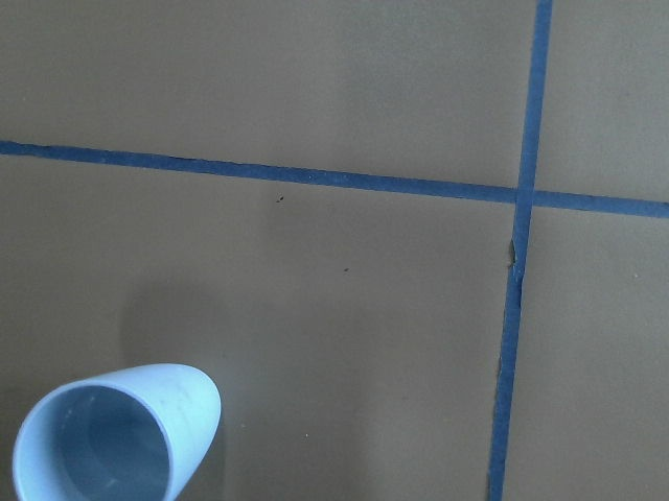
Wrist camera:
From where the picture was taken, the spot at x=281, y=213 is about 32 cm away.
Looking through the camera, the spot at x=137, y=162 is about 33 cm away.
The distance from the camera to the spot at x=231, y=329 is 32 cm.
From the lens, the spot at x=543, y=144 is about 31 cm away.
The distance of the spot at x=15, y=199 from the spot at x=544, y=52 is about 38 cm.
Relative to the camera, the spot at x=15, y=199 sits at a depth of 34 cm.
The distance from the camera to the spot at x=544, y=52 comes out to 31 cm.
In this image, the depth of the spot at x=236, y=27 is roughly 33 cm.
